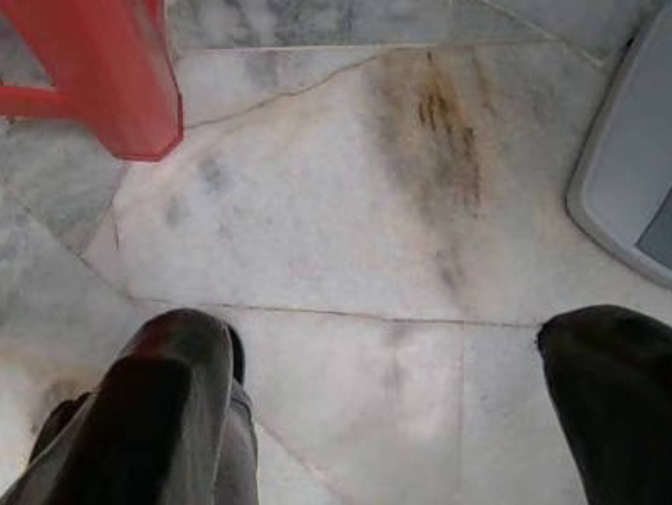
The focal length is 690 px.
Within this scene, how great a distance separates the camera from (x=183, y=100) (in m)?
0.621

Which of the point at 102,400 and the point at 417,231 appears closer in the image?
the point at 102,400

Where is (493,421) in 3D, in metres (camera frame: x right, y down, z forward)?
(0.151, 0.163, 0.654)

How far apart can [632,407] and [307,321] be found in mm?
555

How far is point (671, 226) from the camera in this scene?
0.638 meters

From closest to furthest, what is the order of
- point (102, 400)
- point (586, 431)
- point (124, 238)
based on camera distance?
point (102, 400)
point (586, 431)
point (124, 238)

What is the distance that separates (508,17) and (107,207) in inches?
16.51

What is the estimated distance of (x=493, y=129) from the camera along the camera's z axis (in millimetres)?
670

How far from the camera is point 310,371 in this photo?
24.64 inches

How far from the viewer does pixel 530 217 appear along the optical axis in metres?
0.672

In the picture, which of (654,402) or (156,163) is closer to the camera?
(654,402)

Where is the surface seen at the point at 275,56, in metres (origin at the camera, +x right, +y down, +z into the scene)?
(-0.057, -0.179, 0.637)

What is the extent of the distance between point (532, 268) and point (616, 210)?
0.090 m

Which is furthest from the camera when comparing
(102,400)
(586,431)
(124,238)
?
(124,238)

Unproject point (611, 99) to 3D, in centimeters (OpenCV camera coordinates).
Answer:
(25.3, -14.0, 65.3)

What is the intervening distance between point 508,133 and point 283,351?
30.0cm

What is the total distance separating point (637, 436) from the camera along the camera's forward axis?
0.077 m

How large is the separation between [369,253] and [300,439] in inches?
7.29

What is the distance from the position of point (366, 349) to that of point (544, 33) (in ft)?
1.148

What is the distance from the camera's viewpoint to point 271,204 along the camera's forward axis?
0.630 m

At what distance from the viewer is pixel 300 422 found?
622 mm

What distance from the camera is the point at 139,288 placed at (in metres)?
0.605

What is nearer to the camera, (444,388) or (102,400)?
(102,400)
